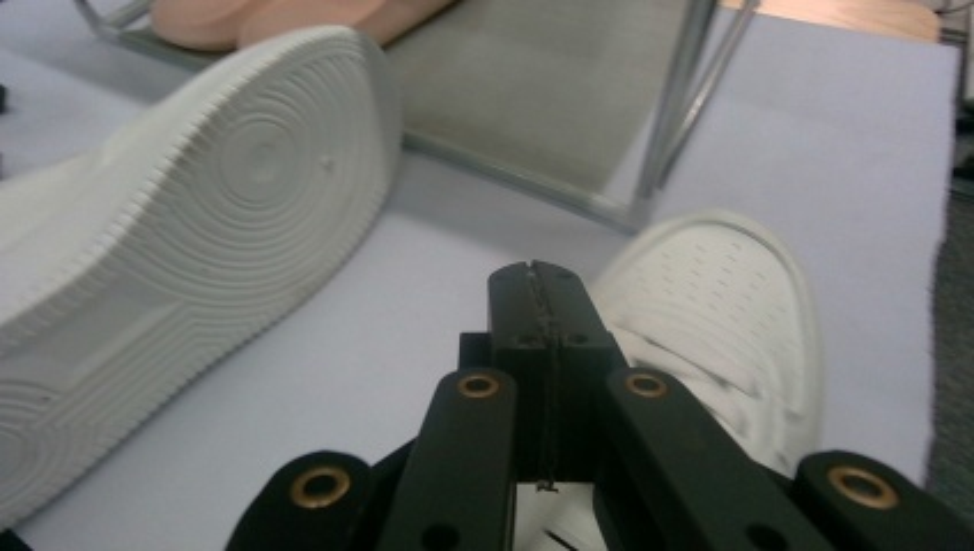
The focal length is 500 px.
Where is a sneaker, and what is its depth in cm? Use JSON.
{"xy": [173, 235], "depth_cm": 19.7}
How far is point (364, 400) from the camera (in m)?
0.233
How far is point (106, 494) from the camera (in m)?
0.218
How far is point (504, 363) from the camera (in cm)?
8.1
